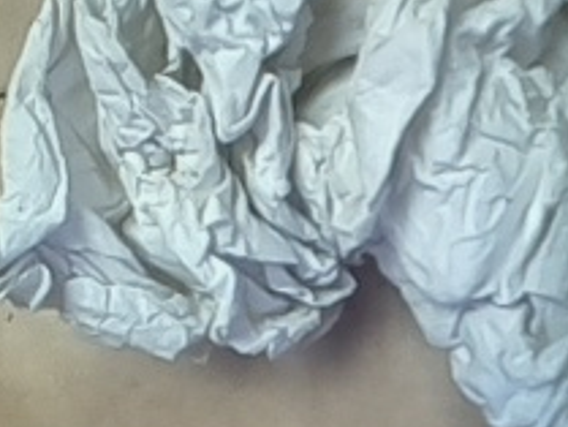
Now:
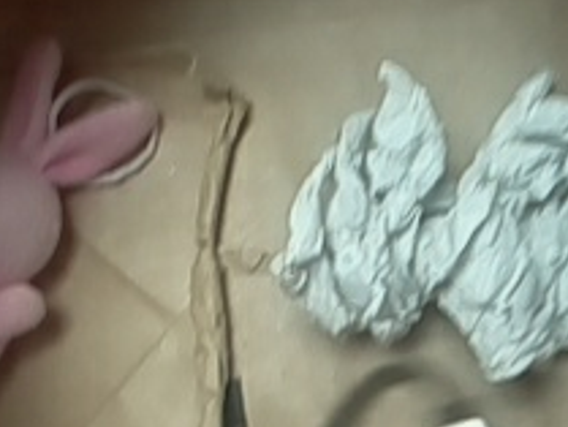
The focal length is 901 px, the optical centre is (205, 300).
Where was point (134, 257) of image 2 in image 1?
out of view
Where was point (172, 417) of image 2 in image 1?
out of view
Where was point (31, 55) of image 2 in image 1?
out of view
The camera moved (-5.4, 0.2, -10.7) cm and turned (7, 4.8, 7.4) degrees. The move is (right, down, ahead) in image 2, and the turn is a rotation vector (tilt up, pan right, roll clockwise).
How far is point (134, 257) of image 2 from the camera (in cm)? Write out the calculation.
Same point in image 1: out of view, so can't triangulate
Depth ≈ 23.2 cm
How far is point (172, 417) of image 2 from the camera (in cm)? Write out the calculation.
Same point in image 1: out of view, so can't triangulate
Depth ≈ 22.4 cm
